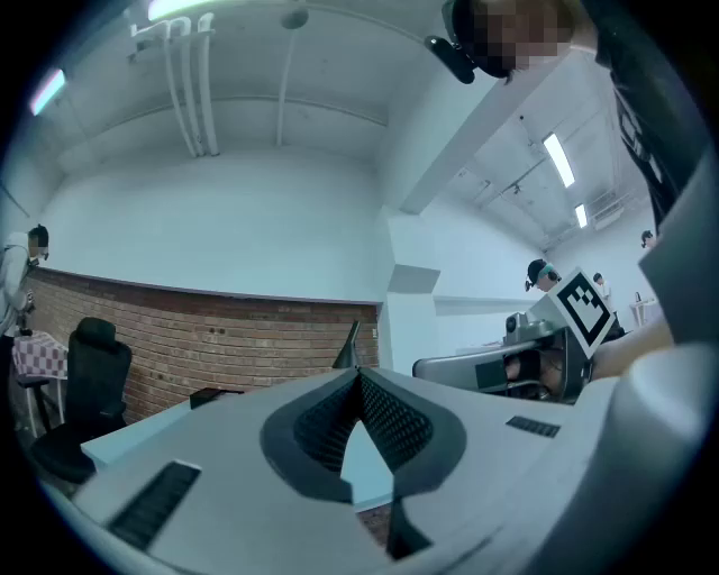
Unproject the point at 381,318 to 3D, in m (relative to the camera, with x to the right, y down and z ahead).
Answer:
(0.151, 0.240, 1.178)

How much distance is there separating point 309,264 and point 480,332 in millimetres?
1833

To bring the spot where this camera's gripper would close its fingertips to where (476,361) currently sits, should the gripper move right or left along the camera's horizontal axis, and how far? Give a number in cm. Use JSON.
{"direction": "right", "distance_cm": 8.1}

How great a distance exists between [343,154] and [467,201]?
199.4cm

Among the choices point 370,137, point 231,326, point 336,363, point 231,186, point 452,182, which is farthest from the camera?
point 452,182

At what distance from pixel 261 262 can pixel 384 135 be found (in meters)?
1.83

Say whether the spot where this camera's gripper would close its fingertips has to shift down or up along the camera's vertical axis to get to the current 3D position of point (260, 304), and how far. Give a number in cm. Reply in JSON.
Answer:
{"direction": "down", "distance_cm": 7.9}

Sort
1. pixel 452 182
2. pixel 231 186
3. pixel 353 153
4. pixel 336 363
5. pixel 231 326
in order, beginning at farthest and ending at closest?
1. pixel 452 182
2. pixel 353 153
3. pixel 231 186
4. pixel 231 326
5. pixel 336 363

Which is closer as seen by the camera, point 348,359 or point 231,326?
point 348,359

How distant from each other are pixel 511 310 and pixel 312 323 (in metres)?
2.67

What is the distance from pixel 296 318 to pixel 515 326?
3.623ft

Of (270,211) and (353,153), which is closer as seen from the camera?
(270,211)

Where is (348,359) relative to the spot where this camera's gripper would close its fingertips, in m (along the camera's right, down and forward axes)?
(-0.064, 0.324, 0.691)

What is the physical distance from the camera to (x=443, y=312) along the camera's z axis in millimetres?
1480

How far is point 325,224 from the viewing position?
4.047 ft

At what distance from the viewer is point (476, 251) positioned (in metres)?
1.87

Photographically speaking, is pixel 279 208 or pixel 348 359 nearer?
pixel 348 359

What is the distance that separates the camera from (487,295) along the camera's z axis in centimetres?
164.7

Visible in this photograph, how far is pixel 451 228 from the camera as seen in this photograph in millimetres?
1817

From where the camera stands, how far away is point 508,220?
2.56m

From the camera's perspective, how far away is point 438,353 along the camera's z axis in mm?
1102

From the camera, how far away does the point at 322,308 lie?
1.15 metres

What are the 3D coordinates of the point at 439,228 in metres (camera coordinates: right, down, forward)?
(0.886, -0.625, 1.729)

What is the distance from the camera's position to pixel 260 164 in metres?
1.23

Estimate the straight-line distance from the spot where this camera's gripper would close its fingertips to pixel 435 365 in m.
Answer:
0.06

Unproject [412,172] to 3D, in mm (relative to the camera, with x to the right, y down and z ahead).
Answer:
(395, -843, 1101)

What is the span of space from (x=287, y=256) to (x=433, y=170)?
1.13 meters
